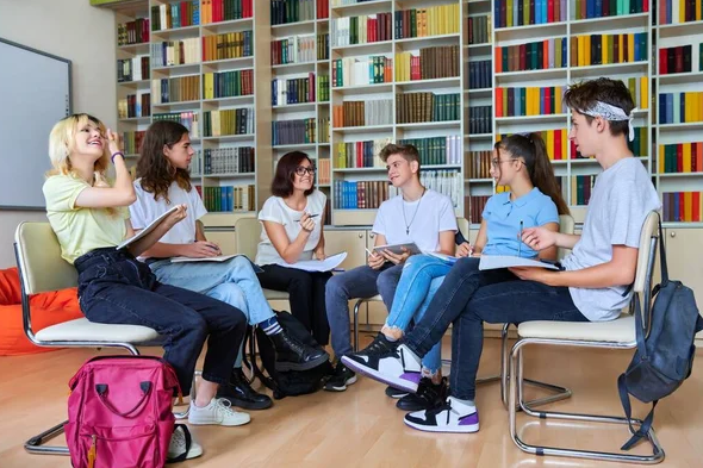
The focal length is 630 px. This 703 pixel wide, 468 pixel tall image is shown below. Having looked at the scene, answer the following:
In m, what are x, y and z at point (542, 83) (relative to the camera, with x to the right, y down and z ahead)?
(1.37, -1.07, 4.48)

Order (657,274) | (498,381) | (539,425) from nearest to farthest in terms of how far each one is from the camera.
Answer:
(539,425) → (498,381) → (657,274)

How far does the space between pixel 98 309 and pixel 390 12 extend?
3.43m

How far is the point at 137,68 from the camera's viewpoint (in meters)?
5.39

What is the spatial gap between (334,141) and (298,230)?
5.82ft

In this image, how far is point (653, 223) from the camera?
5.80ft

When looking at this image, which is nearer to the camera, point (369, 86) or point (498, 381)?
point (498, 381)

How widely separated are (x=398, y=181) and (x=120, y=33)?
3.60 m

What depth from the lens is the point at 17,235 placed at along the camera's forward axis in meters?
1.94

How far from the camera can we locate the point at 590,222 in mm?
1995

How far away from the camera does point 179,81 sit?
5143 mm

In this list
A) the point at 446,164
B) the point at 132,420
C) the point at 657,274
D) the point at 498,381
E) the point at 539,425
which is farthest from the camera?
the point at 446,164

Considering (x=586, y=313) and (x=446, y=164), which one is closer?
(x=586, y=313)

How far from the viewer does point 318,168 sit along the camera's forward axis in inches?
192

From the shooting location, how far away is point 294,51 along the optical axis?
4.91 m

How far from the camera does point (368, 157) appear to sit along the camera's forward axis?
185 inches

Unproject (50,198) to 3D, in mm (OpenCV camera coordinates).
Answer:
(-989, -117, 2057)

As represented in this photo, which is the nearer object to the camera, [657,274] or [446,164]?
[657,274]

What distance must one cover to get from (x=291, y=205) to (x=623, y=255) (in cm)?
174

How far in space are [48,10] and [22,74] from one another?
62 cm

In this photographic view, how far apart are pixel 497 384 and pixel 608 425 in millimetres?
698

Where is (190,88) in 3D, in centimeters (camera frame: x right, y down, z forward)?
(-132, -119, 512)

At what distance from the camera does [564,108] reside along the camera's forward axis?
4.19 metres
